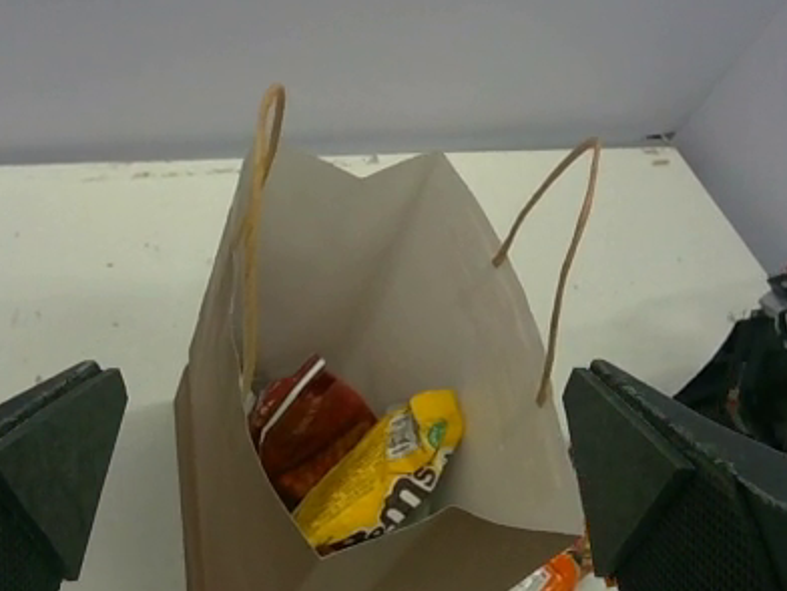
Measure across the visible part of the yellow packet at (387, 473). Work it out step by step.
Real span ≈ 4.4 cm
Endpoints: (357, 444), (421, 505)
Span in the image = √((421 − 357)² + (505 − 444)²) = 88 px
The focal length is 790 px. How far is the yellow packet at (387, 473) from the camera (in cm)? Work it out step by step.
Distance from the camera = focal length × real span ÷ span in the image = 790 × 4.4 ÷ 88 = 39.5 cm
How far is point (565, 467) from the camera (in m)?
0.317
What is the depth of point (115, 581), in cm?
48.5
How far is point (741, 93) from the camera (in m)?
0.977
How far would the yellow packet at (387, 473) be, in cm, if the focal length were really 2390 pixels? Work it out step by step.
Distance from the camera = focal length × real span ÷ span in the image = 2390 × 4.4 ÷ 88 = 119.5 cm
